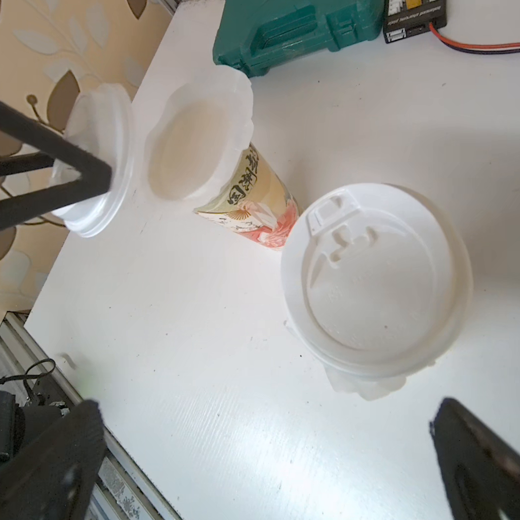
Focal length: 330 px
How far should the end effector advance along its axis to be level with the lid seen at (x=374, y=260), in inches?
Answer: Estimated 2.8 inches.
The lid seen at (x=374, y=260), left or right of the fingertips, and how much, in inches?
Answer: Roughly 2.0 inches right.
